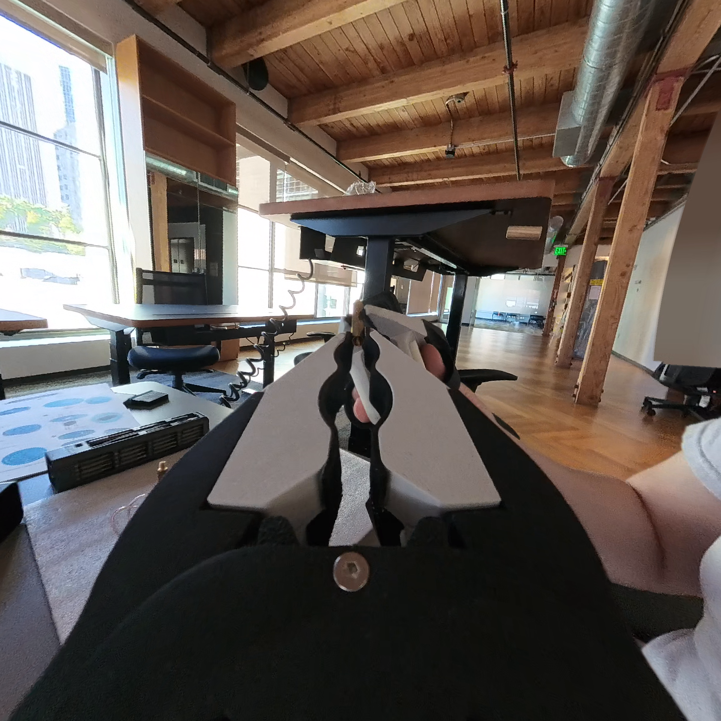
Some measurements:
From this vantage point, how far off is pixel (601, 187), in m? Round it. That's 4.44 m.
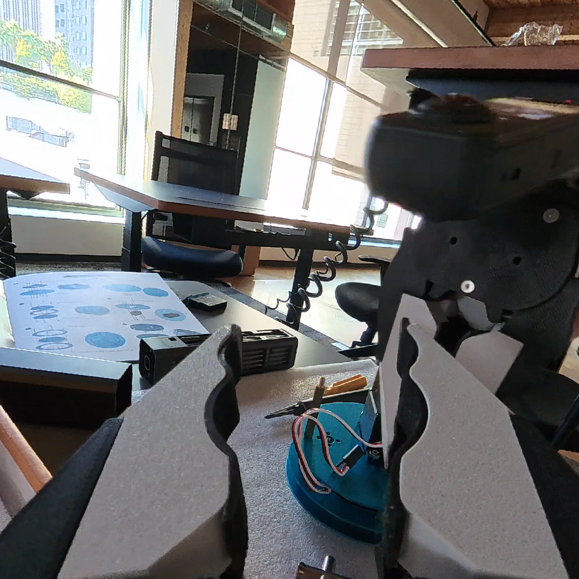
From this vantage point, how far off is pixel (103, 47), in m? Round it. That's 3.43 m.
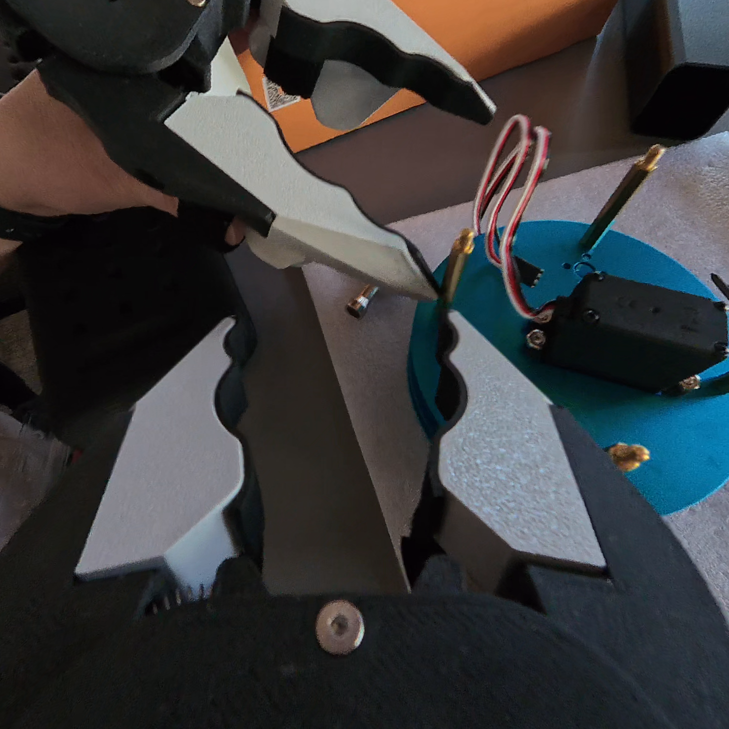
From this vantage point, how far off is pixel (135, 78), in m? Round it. That's 0.11 m.
